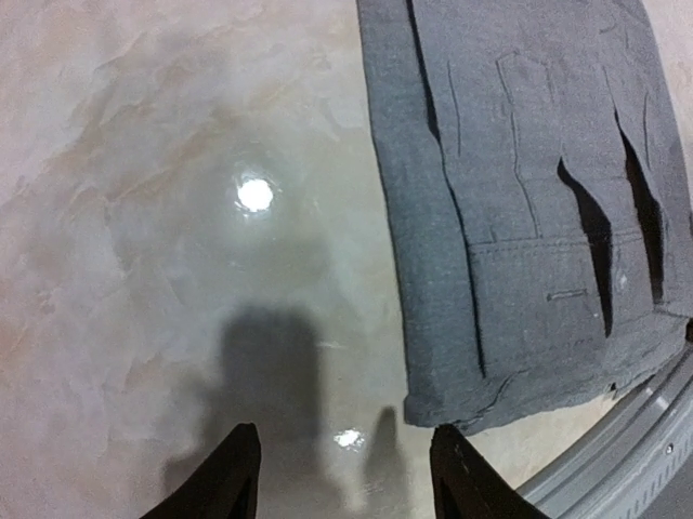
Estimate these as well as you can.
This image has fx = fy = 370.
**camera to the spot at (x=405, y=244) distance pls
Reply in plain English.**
It's 14.0 cm away.

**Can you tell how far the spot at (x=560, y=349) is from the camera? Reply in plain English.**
14.2 cm or so.

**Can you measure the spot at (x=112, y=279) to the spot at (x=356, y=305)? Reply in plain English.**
That's roughly 9.4 cm.

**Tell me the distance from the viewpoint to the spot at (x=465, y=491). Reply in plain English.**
Depth: 6.4 cm.

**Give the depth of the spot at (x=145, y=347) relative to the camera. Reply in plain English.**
That's 12.0 cm.

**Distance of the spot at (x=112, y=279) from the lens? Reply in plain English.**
That's 11.9 cm.

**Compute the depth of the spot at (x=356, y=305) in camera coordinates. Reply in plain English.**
Close to 13.8 cm.

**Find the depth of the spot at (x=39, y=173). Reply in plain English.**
Approximately 11.3 cm.

